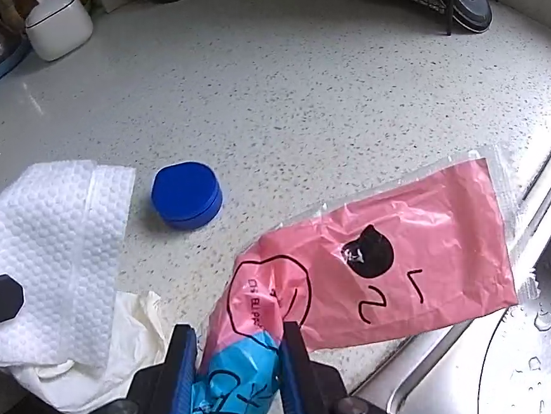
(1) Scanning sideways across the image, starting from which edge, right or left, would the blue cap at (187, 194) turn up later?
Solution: right
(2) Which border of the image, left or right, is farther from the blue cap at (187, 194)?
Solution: right
